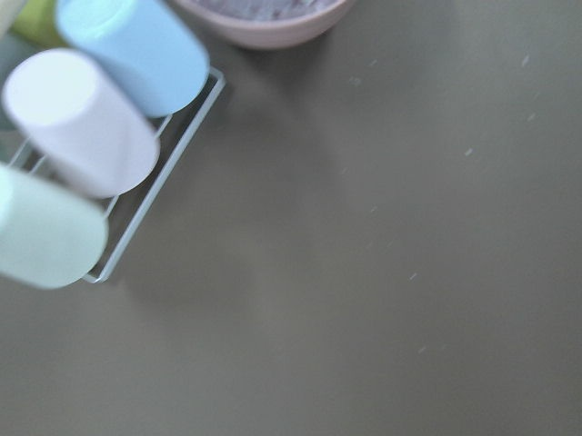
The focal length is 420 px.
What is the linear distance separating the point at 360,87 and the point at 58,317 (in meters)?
0.353

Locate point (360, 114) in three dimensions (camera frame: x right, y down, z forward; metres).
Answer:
(0.066, -0.101, 0.403)

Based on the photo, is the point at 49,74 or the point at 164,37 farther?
the point at 164,37

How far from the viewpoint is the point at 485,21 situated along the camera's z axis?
1.352 ft

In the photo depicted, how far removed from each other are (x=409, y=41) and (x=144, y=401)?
417mm

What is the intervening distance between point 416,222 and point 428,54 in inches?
6.50

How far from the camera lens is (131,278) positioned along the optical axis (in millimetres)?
388

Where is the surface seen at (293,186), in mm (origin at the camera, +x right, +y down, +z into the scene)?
(2, -32, 396)

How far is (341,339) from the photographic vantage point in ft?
1.235

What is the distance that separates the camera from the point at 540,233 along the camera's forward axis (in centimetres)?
38.3

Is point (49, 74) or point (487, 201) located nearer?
point (49, 74)

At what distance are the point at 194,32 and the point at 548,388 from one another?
0.464m

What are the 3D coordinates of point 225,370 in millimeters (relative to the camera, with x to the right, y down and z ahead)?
(-58, 133, 375)

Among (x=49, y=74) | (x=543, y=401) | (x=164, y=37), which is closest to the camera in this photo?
(x=49, y=74)

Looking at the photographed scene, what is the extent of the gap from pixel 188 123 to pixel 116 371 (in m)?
0.236

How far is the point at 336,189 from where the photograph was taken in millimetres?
394

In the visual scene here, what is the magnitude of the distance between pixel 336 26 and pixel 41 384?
43.3 cm

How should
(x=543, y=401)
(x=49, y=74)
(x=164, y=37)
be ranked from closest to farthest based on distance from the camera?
1. (x=49, y=74)
2. (x=164, y=37)
3. (x=543, y=401)

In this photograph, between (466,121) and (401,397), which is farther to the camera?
(466,121)

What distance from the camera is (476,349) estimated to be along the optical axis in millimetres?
370

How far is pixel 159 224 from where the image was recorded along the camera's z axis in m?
0.394

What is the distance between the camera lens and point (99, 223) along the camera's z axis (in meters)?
0.304

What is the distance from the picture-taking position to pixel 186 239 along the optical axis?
1.284 ft
